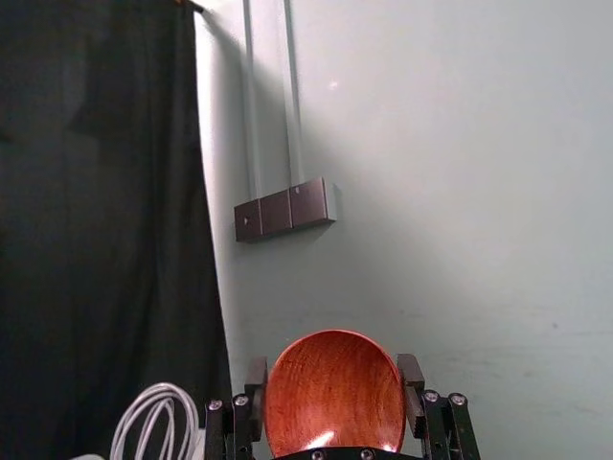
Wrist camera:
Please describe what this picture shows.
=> A gripper holds a glossy reddish-brown bowl in front of a pale wall, with a row of dark boxes mounted on the wall, a black curtain on the left and a coiled light-coloured cable at the lower left.
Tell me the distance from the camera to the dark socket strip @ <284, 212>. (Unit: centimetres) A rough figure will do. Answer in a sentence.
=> The distance between the lens and the dark socket strip @ <284, 212> is 81 cm.
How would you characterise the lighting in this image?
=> The lighting is uneven, with a pale, fairly bright wall on the right and a very dark area on the left.
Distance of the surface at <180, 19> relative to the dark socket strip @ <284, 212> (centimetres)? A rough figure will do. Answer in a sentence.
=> Measured point to point, the dark socket strip @ <284, 212> and the surface at <180, 19> are 68 cm apart.
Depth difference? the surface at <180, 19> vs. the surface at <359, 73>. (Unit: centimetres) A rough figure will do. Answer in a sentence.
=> Behind the surface at <359, 73>, at a greater camera distance, sits the surface at <180, 19>, by 28 cm.
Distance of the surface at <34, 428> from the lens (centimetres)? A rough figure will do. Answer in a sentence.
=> The image puts the surface at <34, 428> at a depth of 65 cm.
